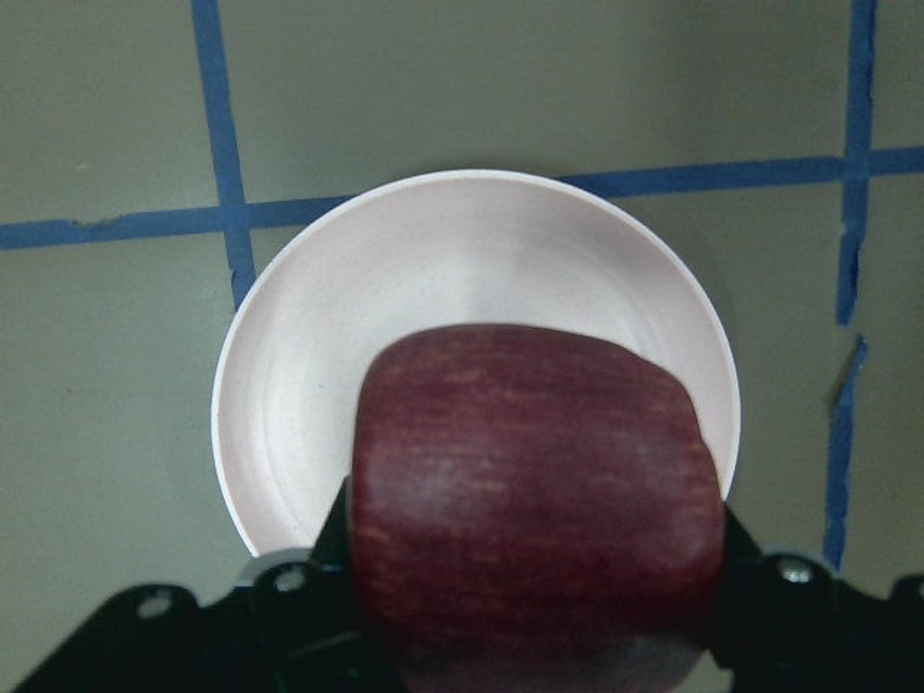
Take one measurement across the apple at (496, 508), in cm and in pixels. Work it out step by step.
Actual span ≈ 6.6 cm
Edge pixels: (350, 508), (722, 508)
Span in pixels = 722 − 350 = 372 px
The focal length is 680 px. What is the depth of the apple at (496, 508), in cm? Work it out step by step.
Distance = focal length × actual span ÷ span in pixels = 680 × 6.6 ÷ 372 = 12.1 cm
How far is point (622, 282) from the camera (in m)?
0.26
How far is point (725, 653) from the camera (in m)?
0.12
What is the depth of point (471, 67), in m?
0.25
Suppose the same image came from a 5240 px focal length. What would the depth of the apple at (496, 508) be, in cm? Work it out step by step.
Distance = focal length × actual span ÷ span in pixels = 5240 × 6.6 ÷ 372 = 93.0 cm
